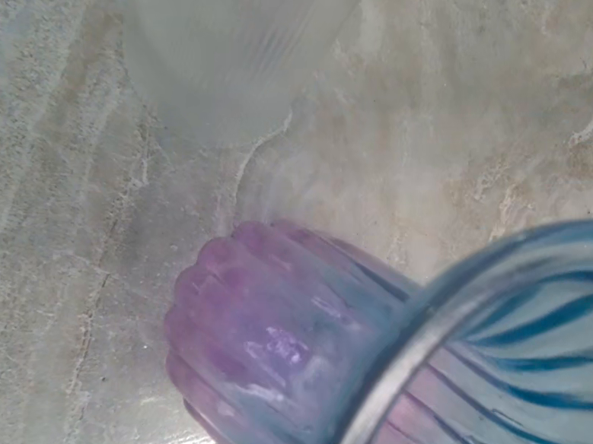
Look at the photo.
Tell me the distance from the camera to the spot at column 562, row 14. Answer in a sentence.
Relative to the camera, the spot at column 562, row 14 sits at a depth of 35.8 cm.

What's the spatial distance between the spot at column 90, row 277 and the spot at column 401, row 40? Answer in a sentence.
The real-world distance between the spot at column 90, row 277 and the spot at column 401, row 40 is approximately 21.6 cm.

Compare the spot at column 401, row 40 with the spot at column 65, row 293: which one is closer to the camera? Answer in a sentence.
In the depth comparison of the spot at column 401, row 40 and the spot at column 65, row 293, the closer one is the spot at column 65, row 293.

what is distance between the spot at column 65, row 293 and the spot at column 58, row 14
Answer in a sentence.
The direct distance between the spot at column 65, row 293 and the spot at column 58, row 14 works out to 12.3 cm.

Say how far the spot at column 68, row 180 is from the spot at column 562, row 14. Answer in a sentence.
The direct distance between the spot at column 68, row 180 and the spot at column 562, row 14 works out to 33.6 cm.

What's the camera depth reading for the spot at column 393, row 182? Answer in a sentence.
Seen from the camera, the spot at column 393, row 182 lies at a depth of 31.0 cm.

